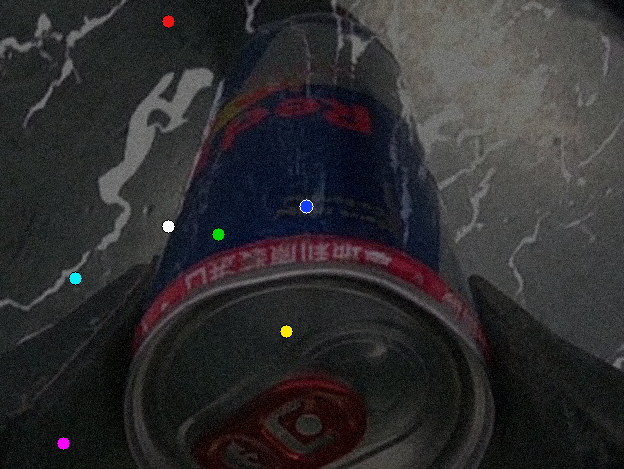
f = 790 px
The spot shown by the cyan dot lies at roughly 10 in from the camera.
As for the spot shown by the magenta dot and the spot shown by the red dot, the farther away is the spot shown by the red dot.
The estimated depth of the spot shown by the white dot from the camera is 10 in.
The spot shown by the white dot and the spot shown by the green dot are 6 in apart.
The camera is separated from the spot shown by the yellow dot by 4 in.
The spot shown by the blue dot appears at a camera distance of 4 in.
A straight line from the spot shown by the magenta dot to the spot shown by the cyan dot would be 7 in long.
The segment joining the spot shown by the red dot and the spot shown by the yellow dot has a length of 6 in.
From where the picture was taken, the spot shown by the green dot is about 4 in away.
